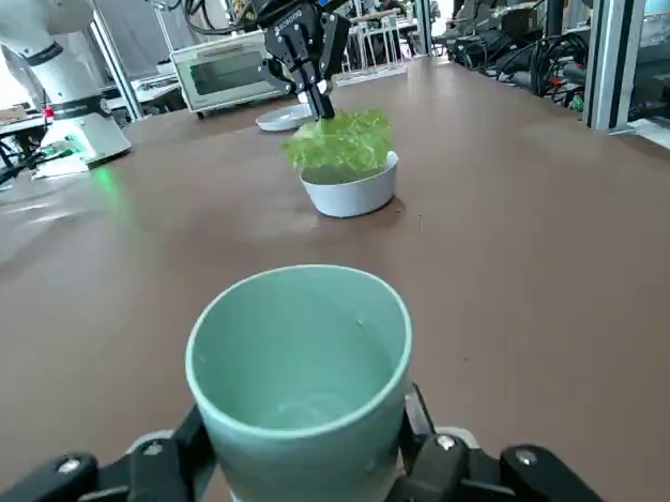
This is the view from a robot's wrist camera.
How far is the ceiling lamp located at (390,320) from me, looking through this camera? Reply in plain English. I'd need a view that shows the ceiling lamp, and this one doesn't.
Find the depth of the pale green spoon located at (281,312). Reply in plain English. The camera can't see the pale green spoon from here.
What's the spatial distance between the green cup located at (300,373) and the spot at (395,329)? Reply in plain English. About 5 centimetres, straight-line.
